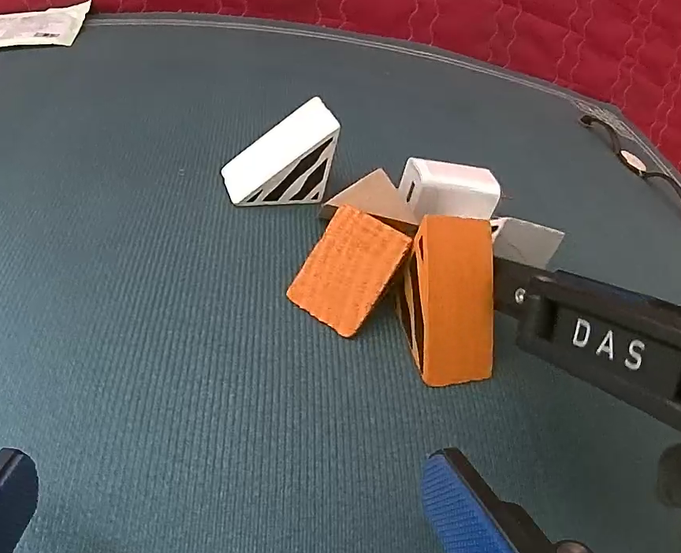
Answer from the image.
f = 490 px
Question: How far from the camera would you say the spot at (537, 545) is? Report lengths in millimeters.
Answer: 74 millimeters.

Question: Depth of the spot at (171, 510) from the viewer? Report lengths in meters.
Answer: 0.113 meters.

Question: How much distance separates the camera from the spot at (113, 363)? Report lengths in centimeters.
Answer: 14.0 centimeters.

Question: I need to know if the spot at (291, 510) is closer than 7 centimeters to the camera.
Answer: No.

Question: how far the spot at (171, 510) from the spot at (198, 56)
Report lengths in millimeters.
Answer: 325 millimeters.

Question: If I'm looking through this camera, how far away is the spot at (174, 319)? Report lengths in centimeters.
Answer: 15.8 centimeters.

